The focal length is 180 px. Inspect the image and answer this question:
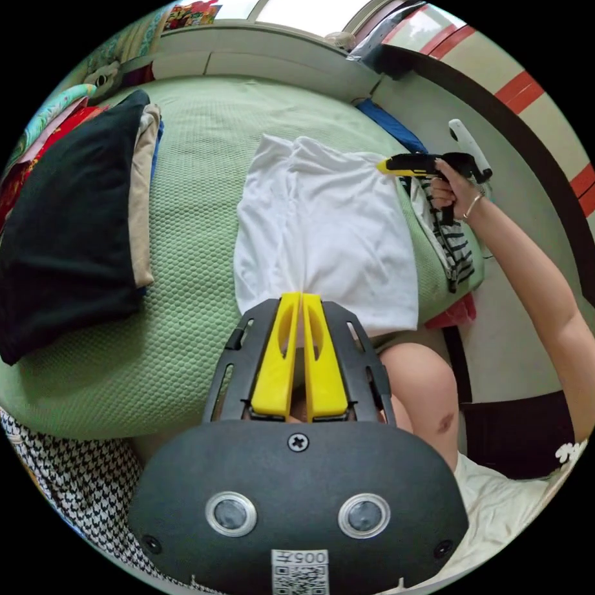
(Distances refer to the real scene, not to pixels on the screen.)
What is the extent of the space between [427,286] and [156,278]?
411mm

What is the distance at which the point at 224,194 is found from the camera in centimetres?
20.0

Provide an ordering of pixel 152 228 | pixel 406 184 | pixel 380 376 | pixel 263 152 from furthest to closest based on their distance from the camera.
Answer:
pixel 406 184 > pixel 263 152 > pixel 152 228 > pixel 380 376

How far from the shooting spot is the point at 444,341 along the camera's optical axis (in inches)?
38.72

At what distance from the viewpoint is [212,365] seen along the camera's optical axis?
0.154 metres

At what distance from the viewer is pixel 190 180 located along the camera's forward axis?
18.5 cm

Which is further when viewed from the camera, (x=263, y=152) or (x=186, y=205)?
(x=263, y=152)

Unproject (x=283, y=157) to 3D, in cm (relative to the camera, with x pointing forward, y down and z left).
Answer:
(24.0, -22.4, 2.3)

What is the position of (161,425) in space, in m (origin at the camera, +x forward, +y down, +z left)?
(0.130, 0.135, 0.147)

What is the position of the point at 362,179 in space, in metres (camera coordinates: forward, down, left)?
(0.280, -0.218, -0.118)

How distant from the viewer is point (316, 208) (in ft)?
0.796

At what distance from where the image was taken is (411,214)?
341 millimetres

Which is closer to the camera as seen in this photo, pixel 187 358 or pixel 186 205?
pixel 187 358

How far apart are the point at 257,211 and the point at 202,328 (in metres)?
0.141

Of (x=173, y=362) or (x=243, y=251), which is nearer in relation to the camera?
(x=173, y=362)

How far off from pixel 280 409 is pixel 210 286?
0.480 ft

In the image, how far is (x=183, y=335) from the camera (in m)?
0.150

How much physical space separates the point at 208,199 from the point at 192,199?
0.067ft

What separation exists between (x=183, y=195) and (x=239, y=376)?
0.224 metres

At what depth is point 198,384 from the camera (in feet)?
0.477

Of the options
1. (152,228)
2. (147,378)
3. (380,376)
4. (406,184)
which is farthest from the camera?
(406,184)

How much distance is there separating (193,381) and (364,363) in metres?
0.155

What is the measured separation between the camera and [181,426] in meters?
0.144
